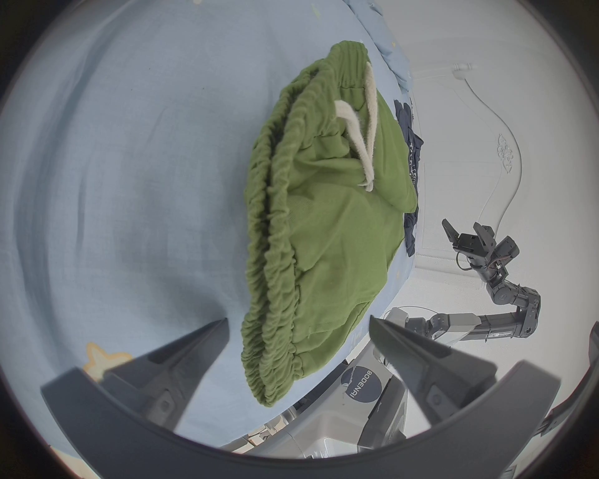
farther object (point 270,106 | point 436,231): point 436,231
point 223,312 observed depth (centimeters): 9
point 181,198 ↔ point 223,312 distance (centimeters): 7
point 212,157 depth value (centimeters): 7
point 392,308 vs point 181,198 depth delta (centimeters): 43
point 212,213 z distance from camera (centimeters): 8
